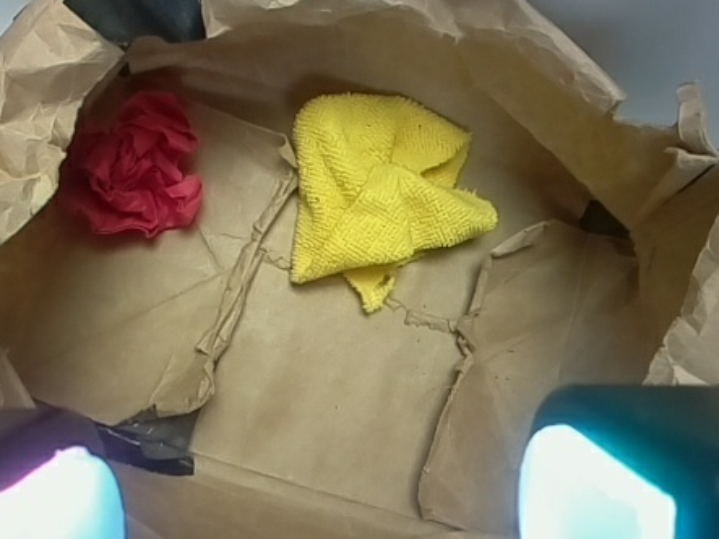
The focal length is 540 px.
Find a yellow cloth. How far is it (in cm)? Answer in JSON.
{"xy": [383, 195], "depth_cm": 23.1}
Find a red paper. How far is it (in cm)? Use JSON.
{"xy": [135, 166], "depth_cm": 22.2}
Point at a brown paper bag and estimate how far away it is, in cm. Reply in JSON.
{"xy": [611, 132], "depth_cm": 18.3}
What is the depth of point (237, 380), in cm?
24.7
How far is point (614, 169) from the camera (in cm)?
19.4
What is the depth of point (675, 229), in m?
0.180
